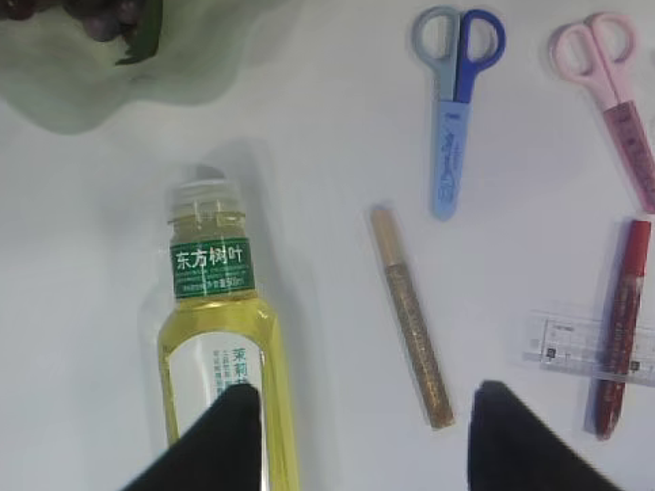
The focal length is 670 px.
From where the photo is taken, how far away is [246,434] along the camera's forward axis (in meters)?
0.103

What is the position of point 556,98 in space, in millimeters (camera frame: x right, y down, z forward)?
(136, -87, 393)

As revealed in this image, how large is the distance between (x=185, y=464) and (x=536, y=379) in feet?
1.092

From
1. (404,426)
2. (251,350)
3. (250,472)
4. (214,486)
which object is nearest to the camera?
(214,486)

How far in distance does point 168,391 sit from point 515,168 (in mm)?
230

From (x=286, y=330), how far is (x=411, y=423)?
90mm

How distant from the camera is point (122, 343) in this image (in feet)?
1.240

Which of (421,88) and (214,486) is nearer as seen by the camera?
(214,486)

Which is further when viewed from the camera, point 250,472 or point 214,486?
point 250,472

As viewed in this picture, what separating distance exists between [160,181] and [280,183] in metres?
0.067

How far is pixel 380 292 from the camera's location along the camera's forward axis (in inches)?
15.15

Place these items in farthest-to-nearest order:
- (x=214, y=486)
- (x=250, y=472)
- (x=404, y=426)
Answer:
(x=404, y=426) → (x=250, y=472) → (x=214, y=486)

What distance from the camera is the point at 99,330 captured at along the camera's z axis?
0.378 meters

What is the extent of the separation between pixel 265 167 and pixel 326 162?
3.5cm

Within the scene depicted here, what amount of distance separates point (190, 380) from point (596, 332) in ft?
0.766

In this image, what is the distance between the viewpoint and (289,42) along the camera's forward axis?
38.7 centimetres

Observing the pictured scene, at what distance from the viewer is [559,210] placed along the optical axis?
1.282 ft

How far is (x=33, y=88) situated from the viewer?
1.222 feet

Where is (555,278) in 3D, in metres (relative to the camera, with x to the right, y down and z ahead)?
(0.134, 0.020, 0.389)

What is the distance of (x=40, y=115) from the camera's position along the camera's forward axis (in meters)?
0.377

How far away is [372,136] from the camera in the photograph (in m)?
0.387

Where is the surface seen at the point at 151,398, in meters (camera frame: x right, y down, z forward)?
(-0.098, 0.085, 0.378)
